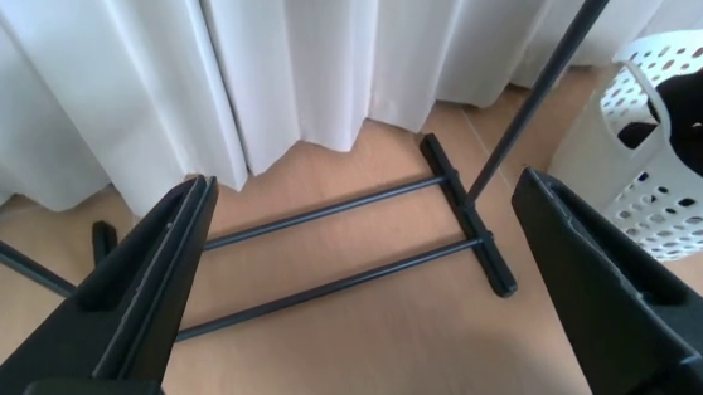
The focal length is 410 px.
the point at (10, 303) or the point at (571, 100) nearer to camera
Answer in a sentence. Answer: When the point at (10, 303) and the point at (571, 100) are compared by distance to the camera, the closer is the point at (10, 303).
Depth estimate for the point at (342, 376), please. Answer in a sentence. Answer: The depth of the point at (342, 376) is 29.7 in.
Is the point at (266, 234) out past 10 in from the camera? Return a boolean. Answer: True
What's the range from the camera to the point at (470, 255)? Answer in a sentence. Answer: Relative to the camera, the point at (470, 255) sits at a depth of 35.2 in.
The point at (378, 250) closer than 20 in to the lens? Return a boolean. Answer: False
